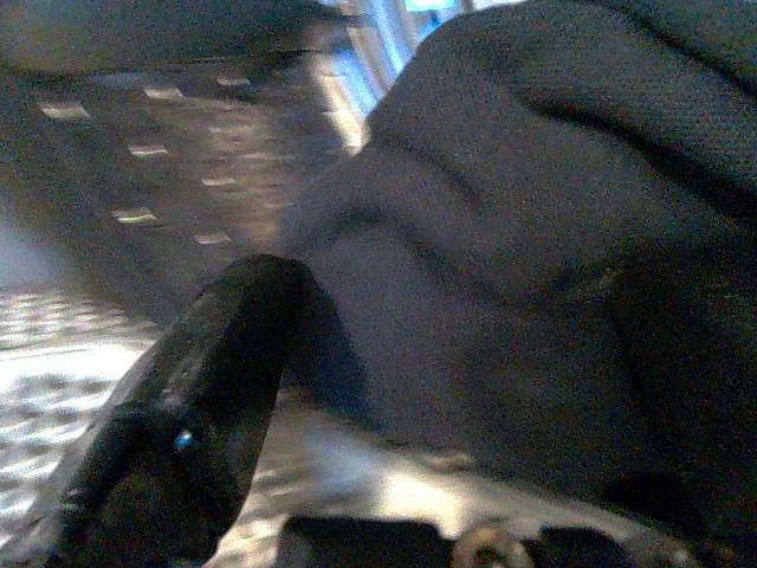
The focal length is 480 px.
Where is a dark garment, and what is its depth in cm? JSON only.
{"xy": [561, 144], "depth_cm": 8.2}
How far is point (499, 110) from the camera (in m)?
0.084
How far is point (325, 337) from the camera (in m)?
0.095
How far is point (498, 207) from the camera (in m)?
0.083
